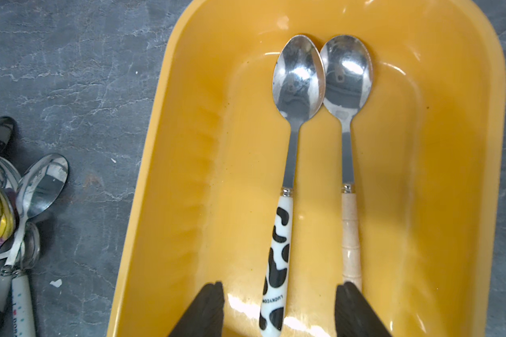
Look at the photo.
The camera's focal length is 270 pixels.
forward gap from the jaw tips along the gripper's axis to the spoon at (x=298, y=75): 11.3 cm
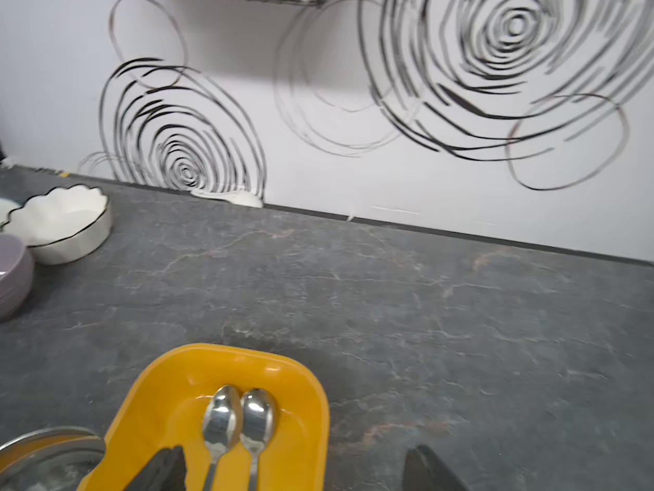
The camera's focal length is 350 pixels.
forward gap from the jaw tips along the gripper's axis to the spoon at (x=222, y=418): 15.9 cm
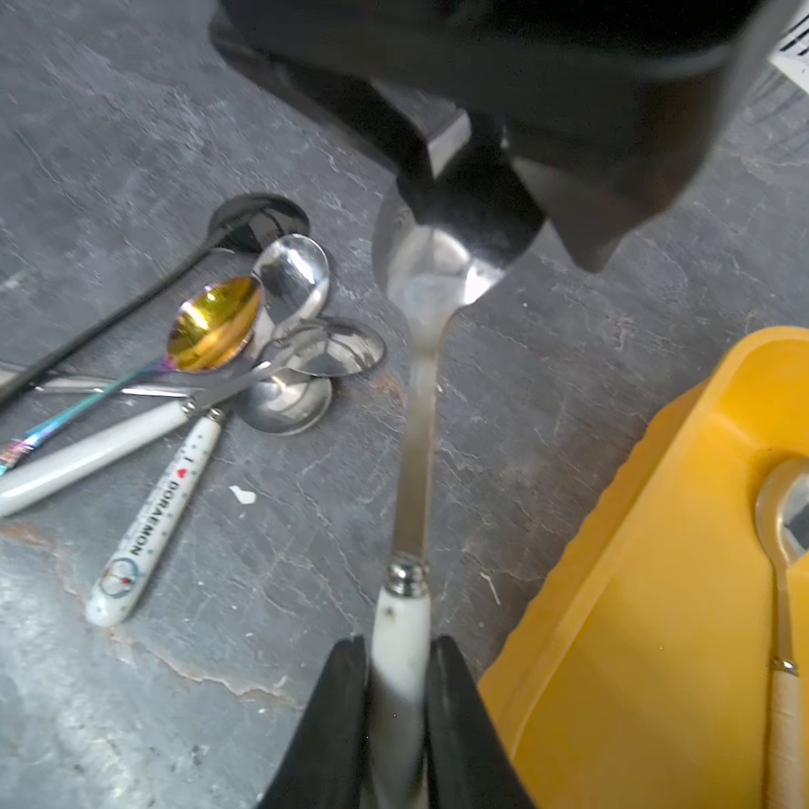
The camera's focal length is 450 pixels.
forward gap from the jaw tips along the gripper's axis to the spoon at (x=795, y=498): 11.4 cm
